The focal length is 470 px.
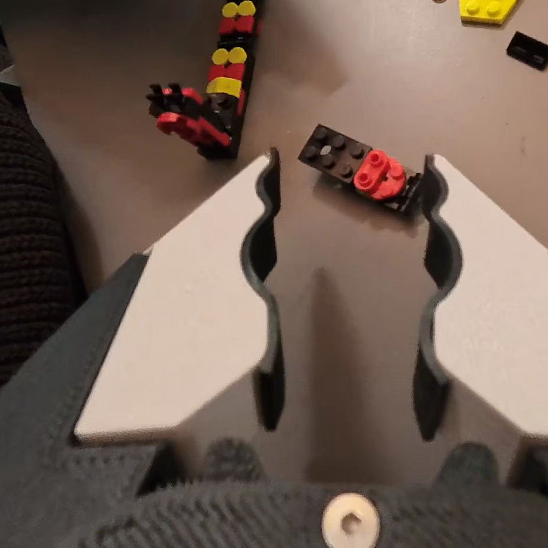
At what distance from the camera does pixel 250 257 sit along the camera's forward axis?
0.322 ft

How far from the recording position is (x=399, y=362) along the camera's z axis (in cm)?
15.9

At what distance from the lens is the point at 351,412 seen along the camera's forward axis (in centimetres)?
16.4

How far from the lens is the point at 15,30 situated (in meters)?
0.279

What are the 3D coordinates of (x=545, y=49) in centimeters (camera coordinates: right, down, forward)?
(9.8, -8.1, 14.7)

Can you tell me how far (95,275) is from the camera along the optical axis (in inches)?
8.73

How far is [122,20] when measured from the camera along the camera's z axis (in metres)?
0.246

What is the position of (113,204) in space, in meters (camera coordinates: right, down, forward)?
(-0.069, -0.033, 0.225)

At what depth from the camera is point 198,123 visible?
176 millimetres

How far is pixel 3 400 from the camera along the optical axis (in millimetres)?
77

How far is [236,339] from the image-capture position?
0.080m
